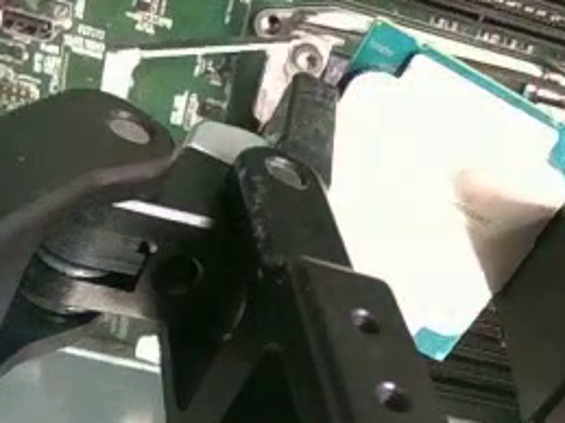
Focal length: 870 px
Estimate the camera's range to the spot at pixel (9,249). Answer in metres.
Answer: 0.088 metres
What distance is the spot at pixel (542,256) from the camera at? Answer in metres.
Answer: 0.144 metres
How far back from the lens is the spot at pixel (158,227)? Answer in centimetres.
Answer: 10.6 centimetres
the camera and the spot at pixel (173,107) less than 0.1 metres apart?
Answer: Nope
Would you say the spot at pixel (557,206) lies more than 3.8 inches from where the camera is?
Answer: Yep
